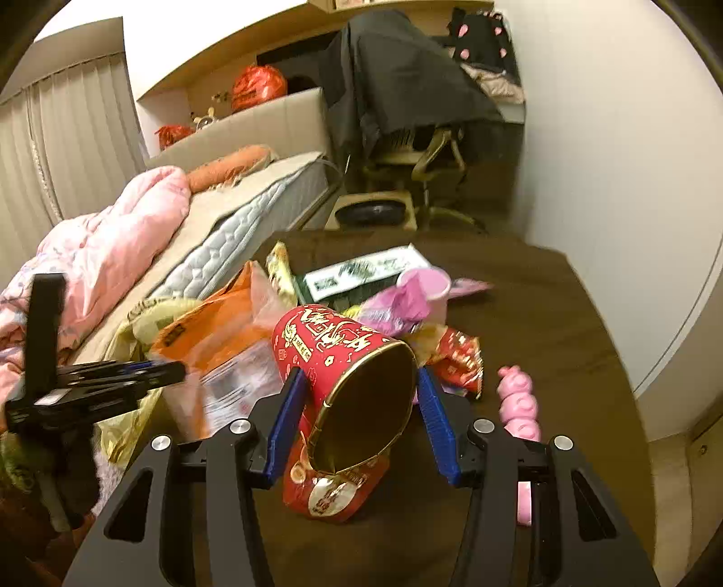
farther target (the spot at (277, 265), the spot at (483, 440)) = The spot at (277, 265).
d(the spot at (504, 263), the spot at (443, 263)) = 91 mm.
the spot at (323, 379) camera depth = 112 mm.
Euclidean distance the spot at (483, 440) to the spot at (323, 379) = 67 mm.
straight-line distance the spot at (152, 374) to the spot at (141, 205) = 854 mm.
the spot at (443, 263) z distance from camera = 371 mm.
